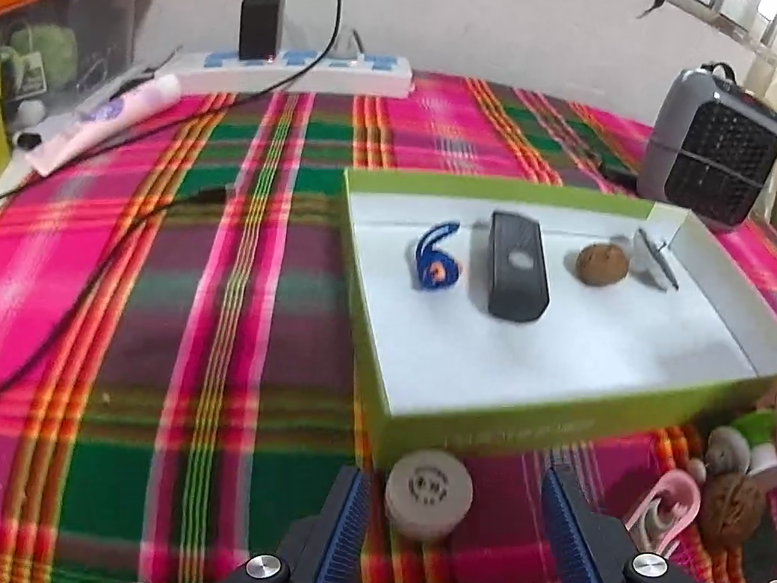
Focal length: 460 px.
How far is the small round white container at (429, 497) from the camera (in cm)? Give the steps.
Physical span ≈ 2.8 cm
Edges: (384, 496), (473, 496)
Span in the image = 473 − 384 = 89 px
Distance = focal length × physical span / span in the image = 460 × 2.8 / 89 = 14.5 cm
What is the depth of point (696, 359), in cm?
23.8
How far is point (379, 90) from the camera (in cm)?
37.4
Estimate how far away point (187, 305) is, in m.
0.181
